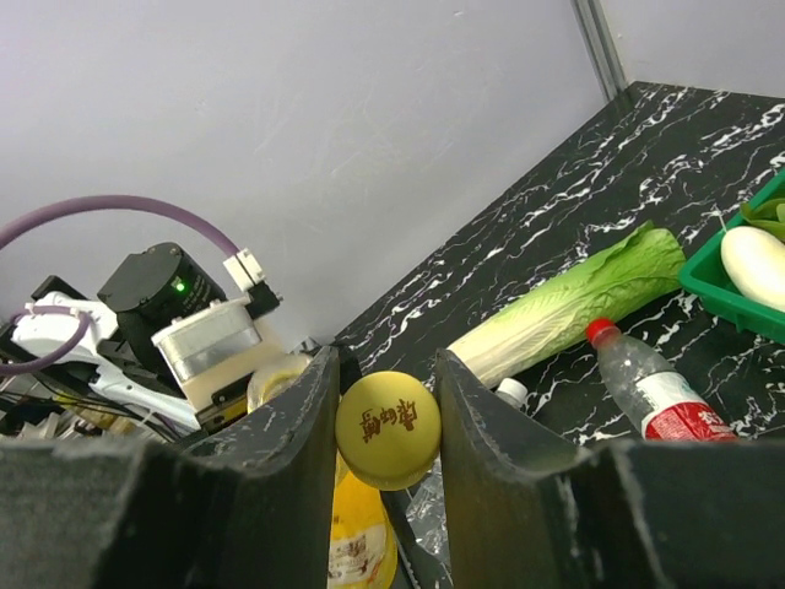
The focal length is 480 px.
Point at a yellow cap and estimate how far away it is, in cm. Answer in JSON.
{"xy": [388, 422], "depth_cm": 12.1}
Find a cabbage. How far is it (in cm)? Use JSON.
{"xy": [635, 270], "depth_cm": 51.2}
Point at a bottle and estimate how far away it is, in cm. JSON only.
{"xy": [642, 381], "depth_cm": 43.4}
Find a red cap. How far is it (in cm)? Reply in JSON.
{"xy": [597, 325], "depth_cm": 51.7}
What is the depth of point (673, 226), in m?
0.600
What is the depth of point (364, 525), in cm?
20.2
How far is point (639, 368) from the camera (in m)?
0.444
